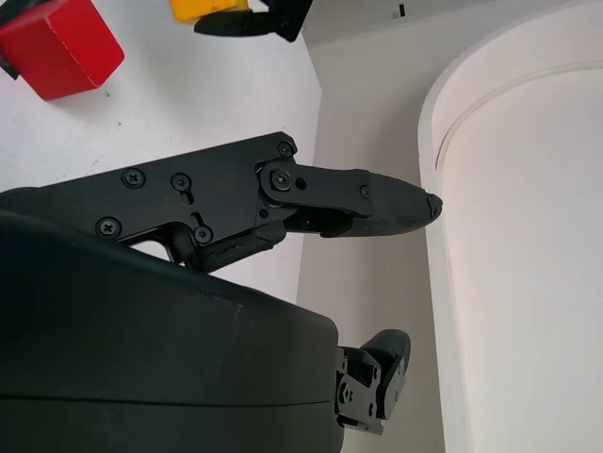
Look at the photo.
Q: farther from camera: point (584, 59) or point (552, 360)?
A: Point (584, 59).
Q: Depth comparison between point (351, 293) and point (388, 38): which is farther?
A: Point (388, 38).
Q: How far away from the viewer does point (115, 130) sit?
A: ~338 mm.
Q: What's the distance from my viewpoint to point (473, 102)?
A: ~783 mm.
Q: From where this photo was taken, how far away is point (272, 281)?
A: ~625 mm.
Q: If I drew a straight line from point (552, 360) to point (473, 102), how long would it be?
A: ~534 mm.
Q: How much distance lies between point (115, 130) and point (584, 59), point to point?
A: ~869 mm.
Q: Next, the distance between point (388, 38) and point (351, 293).
A: ~802 mm.
